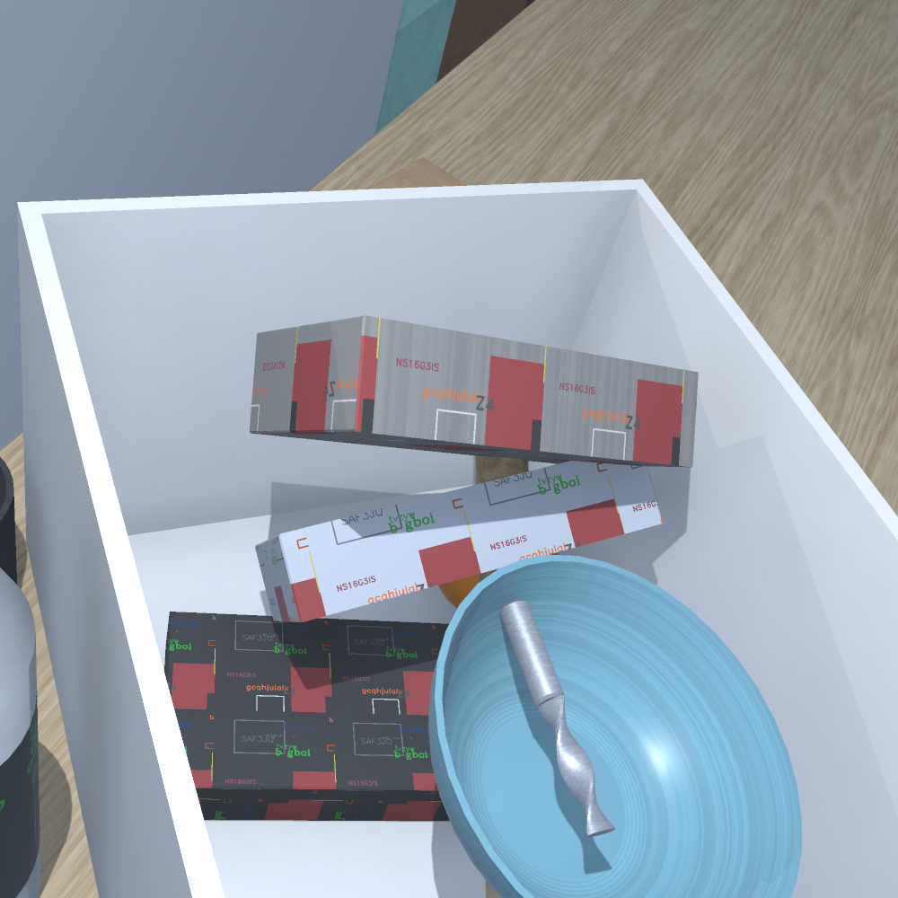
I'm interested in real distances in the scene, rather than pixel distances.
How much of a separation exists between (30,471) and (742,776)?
35.2 cm

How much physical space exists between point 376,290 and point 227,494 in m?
0.152

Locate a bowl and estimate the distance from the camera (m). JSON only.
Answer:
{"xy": [639, 733], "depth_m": 0.531}

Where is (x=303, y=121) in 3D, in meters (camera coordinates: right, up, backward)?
(-0.193, 0.436, -1.637)

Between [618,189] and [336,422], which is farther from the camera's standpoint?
[618,189]

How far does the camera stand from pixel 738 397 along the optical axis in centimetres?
55.6

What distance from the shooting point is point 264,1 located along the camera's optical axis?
4.522 feet

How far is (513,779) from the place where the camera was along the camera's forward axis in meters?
0.494

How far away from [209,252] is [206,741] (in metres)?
0.219

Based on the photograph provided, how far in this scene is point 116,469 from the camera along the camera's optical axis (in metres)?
0.622

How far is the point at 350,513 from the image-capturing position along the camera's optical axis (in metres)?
0.711

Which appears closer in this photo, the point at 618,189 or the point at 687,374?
the point at 687,374

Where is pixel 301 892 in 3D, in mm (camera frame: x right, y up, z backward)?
(-66, -199, -552)

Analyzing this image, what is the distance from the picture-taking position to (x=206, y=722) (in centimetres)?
56.3

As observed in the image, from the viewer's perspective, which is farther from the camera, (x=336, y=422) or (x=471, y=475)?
(x=471, y=475)

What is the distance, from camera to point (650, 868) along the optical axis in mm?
496

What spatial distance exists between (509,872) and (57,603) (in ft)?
0.803

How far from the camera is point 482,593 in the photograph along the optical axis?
0.477 m
